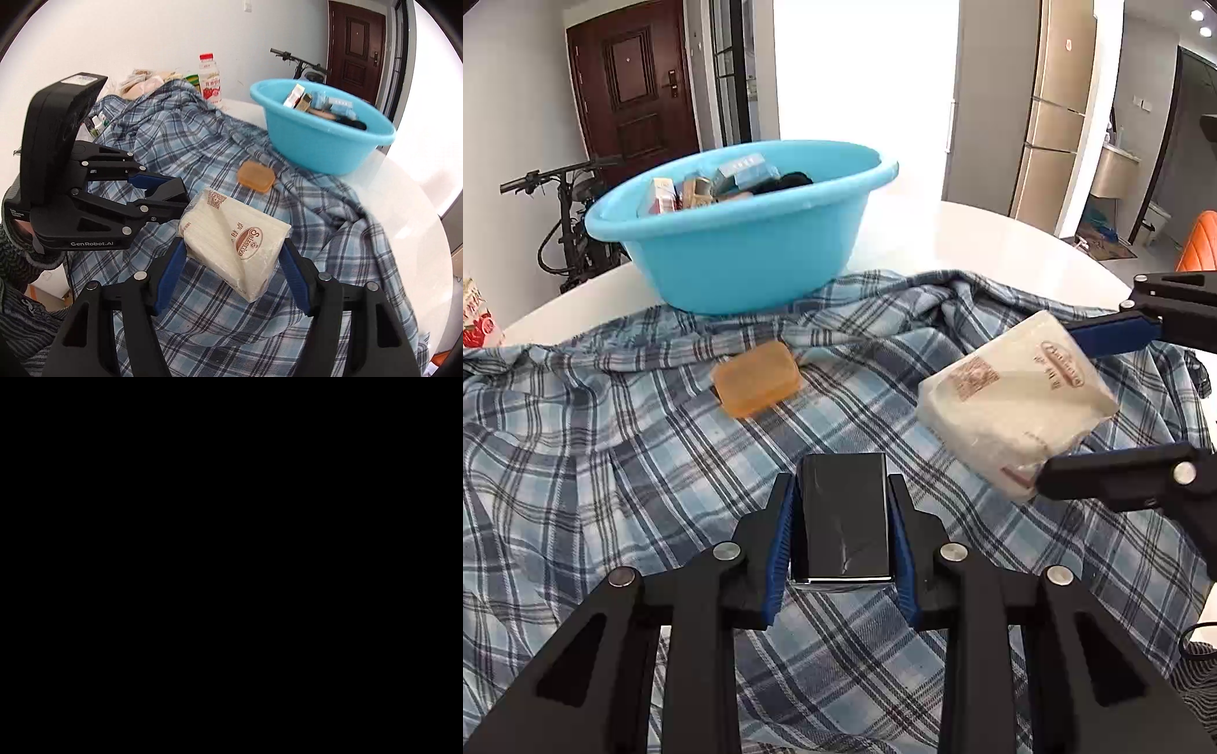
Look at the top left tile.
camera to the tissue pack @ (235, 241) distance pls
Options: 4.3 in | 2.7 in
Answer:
4.3 in
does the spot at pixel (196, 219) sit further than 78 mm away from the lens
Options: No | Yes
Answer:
Yes
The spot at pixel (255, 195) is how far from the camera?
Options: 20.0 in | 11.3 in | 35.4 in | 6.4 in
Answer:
11.3 in
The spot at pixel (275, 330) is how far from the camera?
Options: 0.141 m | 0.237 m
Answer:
0.141 m
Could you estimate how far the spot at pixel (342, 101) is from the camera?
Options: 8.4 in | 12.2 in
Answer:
12.2 in
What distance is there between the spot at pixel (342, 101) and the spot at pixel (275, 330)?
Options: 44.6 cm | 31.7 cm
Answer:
44.6 cm
